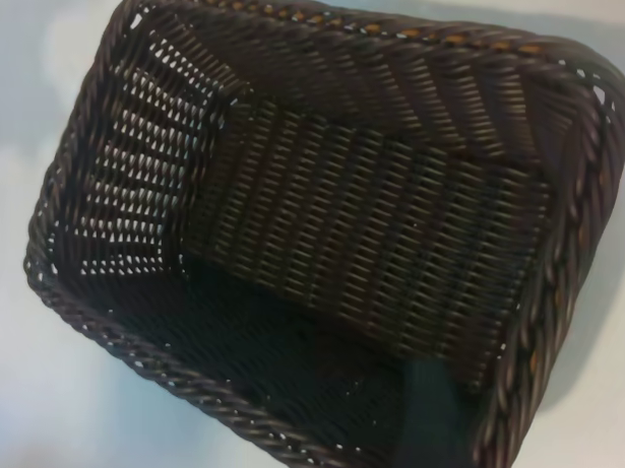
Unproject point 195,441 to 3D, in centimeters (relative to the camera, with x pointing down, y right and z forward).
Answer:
(13.7, -7.7, 35.1)

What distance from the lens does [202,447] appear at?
0.347 meters

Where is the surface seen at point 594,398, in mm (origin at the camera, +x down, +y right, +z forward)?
(78, 133, 249)

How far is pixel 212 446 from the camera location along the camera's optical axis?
344mm

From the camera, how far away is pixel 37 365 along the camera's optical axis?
440 millimetres

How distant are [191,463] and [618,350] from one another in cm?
26.2

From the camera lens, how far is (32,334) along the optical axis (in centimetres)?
45.0

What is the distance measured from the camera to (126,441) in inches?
14.81

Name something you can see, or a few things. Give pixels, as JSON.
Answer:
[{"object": "dark brown wicker basket", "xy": [335, 232]}]

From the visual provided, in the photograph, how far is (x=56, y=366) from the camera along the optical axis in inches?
16.89

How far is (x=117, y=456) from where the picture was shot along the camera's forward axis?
1.232ft

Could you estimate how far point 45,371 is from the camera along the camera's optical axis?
1.422ft
